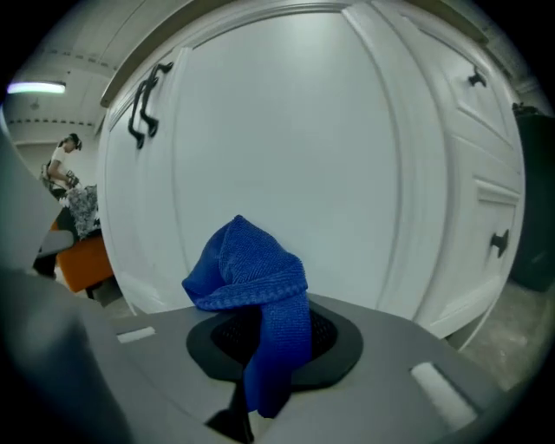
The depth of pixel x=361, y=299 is 90 millimeters.
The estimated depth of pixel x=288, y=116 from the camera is 74 millimeters.
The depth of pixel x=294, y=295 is 72 millimeters.
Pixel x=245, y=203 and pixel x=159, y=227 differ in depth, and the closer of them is pixel x=245, y=203.
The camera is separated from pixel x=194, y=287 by 90 millimeters.
